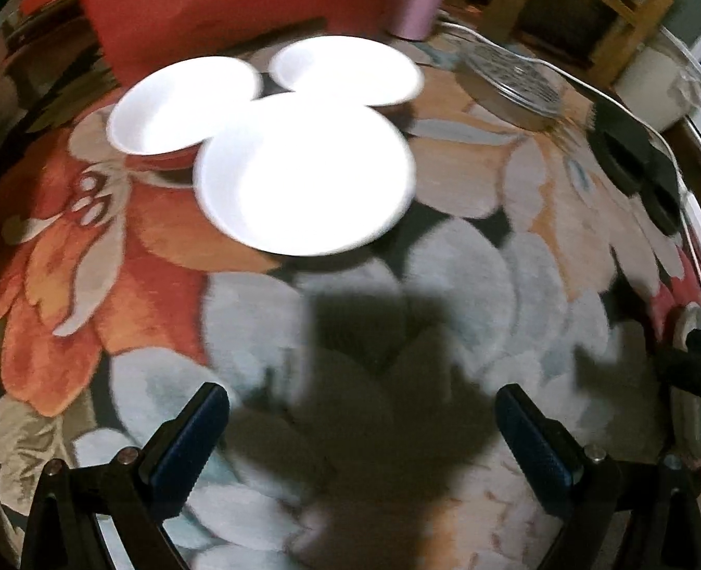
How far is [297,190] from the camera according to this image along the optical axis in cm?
19.2

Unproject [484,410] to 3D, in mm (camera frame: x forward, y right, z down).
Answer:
(175, 82, 77)

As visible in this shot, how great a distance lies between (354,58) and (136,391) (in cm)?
29.1

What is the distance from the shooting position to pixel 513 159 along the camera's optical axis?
258 mm

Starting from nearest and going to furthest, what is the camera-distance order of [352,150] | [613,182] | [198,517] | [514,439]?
[514,439], [198,517], [352,150], [613,182]

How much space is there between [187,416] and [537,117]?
37.2 centimetres

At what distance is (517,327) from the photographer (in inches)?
7.77

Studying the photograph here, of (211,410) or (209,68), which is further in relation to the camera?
(209,68)

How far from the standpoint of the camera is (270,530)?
0.13m

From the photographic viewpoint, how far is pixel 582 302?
0.21m

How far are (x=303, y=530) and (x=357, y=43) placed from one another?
1.150 ft

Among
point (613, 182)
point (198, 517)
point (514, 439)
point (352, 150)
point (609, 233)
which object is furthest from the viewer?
point (613, 182)

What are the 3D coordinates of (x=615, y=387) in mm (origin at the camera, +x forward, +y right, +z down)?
(193, 225, 85)

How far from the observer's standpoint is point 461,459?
0.16 m

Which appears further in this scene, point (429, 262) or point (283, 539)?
point (429, 262)

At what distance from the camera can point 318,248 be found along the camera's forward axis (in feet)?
0.47

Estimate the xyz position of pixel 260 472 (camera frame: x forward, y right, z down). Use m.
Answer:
(0.146, -0.049, 0.099)

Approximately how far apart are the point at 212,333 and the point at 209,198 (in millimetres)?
75

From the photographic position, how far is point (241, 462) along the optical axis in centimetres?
14.7

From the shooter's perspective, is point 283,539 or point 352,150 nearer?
point 283,539

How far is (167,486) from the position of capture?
62mm

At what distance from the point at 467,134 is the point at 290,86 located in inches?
6.46

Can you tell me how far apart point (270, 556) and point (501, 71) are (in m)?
0.46
